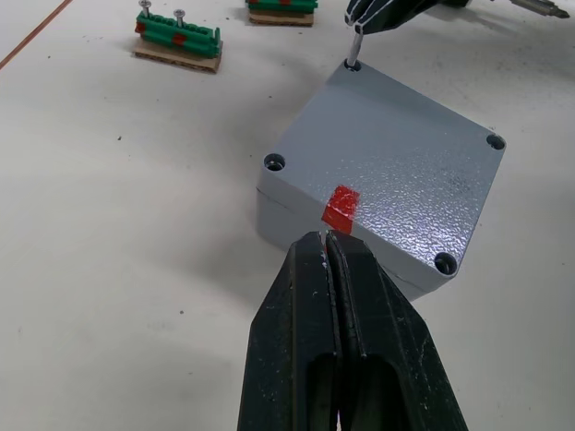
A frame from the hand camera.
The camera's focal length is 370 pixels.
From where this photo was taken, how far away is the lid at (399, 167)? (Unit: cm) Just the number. 13.7
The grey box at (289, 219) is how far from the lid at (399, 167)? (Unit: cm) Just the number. 4.6
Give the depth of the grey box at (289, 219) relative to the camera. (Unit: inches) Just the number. 5.7
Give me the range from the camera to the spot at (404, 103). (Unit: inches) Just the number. 6.0
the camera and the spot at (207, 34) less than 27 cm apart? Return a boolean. true
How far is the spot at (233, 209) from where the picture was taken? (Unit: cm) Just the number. 18.1
